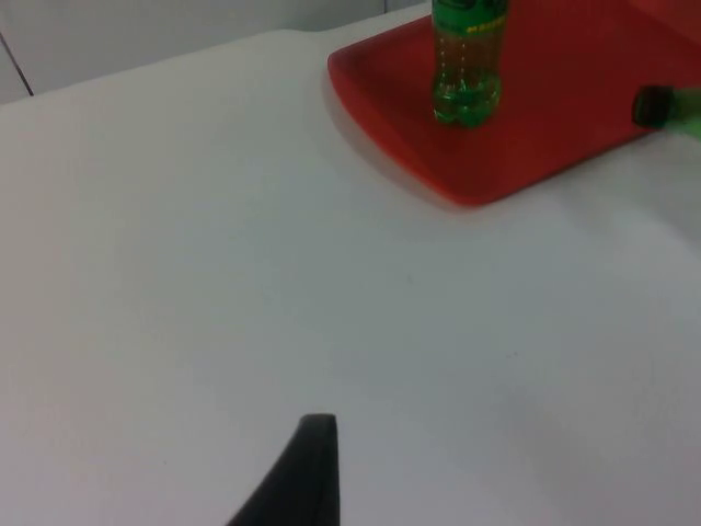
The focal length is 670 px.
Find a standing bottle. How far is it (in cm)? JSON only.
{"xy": [469, 66], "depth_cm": 56.2}
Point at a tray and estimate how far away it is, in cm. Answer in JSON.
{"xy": [547, 130], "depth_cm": 59.9}
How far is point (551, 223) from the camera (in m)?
0.534
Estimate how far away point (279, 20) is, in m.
0.739
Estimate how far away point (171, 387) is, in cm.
46.3
